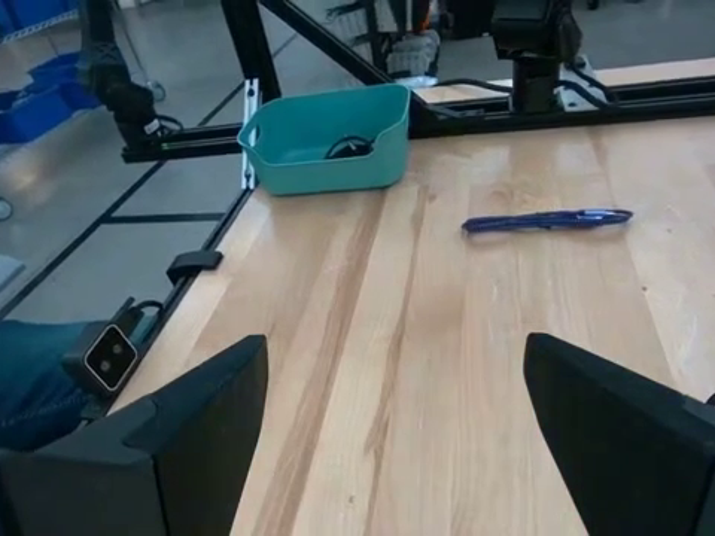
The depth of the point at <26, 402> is 25.9 in.
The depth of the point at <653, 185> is 18.7 in.
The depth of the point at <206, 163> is 103.4 in.
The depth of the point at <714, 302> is 13.9 in.
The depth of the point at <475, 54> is 119.5 in.
